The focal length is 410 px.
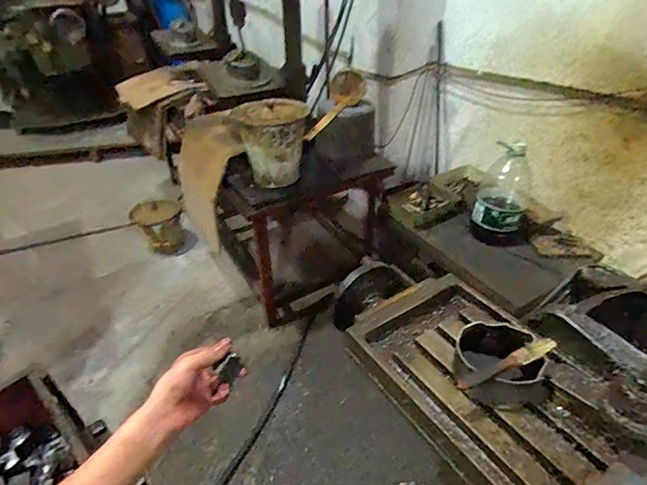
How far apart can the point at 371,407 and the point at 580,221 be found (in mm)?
1107

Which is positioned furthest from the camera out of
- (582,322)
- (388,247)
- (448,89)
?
(448,89)

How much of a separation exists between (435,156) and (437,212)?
64.1cm

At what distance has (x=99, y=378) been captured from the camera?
166.9cm

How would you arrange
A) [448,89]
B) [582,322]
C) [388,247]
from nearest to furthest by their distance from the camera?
[582,322], [388,247], [448,89]

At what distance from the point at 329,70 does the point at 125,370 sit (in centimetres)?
203.4

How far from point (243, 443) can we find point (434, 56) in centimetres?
191.0

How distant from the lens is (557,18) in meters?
1.521

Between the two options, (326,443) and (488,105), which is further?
(488,105)

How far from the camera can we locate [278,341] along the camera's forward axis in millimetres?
1713

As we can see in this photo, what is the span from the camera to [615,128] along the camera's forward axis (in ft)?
4.730

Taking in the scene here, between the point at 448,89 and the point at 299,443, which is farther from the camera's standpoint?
the point at 448,89

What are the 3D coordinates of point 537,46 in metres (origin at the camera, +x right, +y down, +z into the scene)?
(0.857, -0.786, 1.628)

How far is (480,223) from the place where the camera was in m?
1.524

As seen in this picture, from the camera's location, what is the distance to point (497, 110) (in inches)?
75.06

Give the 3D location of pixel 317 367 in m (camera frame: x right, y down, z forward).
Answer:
(-0.022, 0.501, 1.624)

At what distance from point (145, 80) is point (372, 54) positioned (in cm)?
133.8

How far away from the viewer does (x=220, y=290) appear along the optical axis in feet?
6.538

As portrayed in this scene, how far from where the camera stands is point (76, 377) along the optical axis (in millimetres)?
1622

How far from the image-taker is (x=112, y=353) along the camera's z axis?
168.5 cm

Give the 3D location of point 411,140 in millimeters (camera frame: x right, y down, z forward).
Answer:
(481, -560, 2222)

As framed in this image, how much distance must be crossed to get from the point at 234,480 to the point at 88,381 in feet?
2.583

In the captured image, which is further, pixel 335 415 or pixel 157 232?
pixel 157 232
